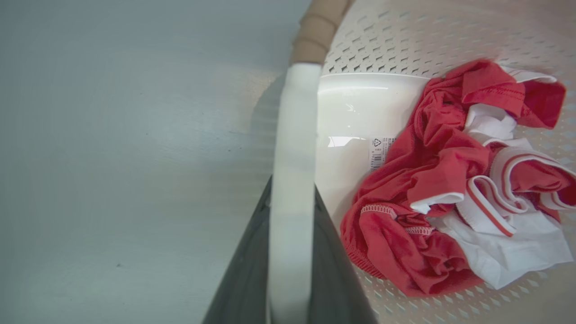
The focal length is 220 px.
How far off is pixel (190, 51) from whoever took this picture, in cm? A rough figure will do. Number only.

19

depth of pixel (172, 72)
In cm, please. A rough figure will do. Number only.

19

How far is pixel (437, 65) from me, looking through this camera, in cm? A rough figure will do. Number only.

19

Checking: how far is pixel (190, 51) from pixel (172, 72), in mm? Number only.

24

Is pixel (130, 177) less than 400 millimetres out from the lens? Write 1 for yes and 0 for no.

1

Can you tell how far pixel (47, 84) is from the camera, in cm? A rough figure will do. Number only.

17

